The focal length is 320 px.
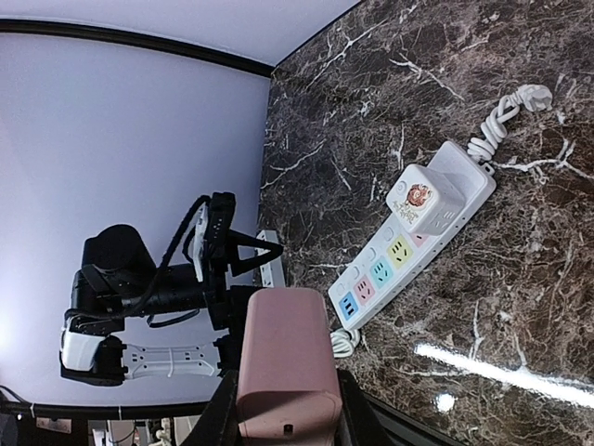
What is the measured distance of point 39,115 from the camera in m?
0.60

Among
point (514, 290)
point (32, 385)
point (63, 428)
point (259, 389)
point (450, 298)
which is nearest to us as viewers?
point (259, 389)

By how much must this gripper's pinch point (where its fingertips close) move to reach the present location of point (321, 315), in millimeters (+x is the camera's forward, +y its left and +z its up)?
(2, -10, 24)

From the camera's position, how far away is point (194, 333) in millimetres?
806

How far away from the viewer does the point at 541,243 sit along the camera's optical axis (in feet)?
0.82

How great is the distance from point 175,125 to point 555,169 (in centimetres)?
81.2

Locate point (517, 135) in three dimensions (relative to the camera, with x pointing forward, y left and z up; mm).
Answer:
(278, -252, 97)

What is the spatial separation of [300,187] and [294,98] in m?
0.23

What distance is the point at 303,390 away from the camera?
0.230 feet

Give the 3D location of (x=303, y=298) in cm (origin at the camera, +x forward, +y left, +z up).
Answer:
(10.0, -0.5, -2.4)

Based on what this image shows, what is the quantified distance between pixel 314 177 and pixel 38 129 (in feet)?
2.26

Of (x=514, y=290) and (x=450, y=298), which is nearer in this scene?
(x=514, y=290)

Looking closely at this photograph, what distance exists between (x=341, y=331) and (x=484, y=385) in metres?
0.24

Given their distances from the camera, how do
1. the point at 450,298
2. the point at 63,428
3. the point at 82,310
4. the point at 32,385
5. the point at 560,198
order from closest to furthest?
the point at 560,198 < the point at 82,310 < the point at 450,298 < the point at 32,385 < the point at 63,428

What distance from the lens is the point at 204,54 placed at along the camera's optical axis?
2.598 feet

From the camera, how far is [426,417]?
1.112 feet

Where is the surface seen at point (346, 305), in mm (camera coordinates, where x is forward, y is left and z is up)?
(464, -88, -123)

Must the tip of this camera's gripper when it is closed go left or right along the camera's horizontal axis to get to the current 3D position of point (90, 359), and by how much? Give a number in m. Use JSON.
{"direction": "left", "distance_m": 0.320}

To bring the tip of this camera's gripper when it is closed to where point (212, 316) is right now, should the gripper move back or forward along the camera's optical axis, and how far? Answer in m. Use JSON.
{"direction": "forward", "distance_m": 0.236}

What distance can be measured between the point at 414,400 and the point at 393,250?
0.693 ft

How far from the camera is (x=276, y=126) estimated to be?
0.80 meters

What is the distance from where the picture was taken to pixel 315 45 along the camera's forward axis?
0.66m

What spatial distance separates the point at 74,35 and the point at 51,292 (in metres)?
0.67

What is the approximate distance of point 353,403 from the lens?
72mm

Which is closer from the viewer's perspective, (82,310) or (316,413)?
(316,413)

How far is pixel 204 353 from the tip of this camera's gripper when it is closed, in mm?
550

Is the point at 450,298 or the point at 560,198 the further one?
the point at 450,298
